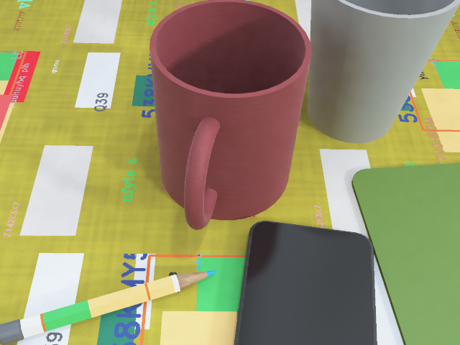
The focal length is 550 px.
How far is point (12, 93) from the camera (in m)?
0.40
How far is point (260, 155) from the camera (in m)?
0.30
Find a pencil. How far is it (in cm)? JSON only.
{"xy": [97, 306], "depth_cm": 28.5}
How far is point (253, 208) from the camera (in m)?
0.33
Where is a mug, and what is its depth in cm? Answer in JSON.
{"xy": [238, 122], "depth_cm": 27.3}
